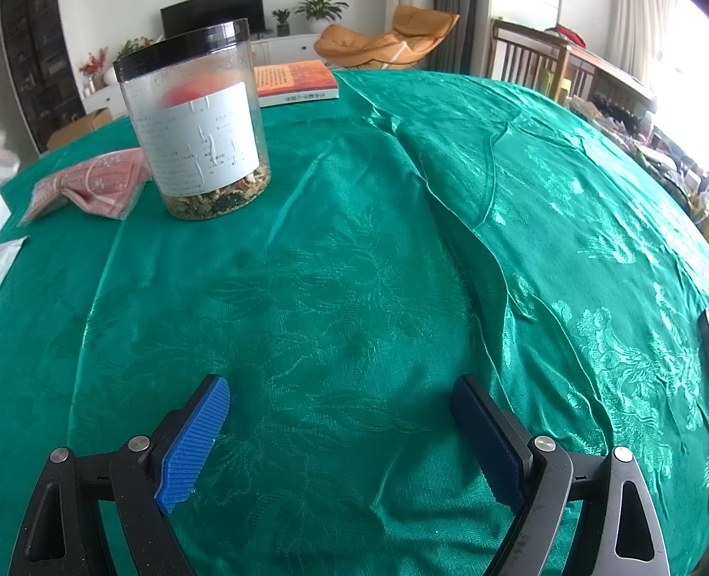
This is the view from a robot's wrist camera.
| camera range gap the surface at (208, 165) over the surface at (429, 421) (cm) | 4.7 |
| deeper object, the surface at (178, 471) vs the surface at (532, 257) | surface at (532, 257) |
| direct distance the surface at (94, 229)–the surface at (424, 366) (cm) | 25.2 |
| the surface at (424, 366) depth (cm) | 12.2 |
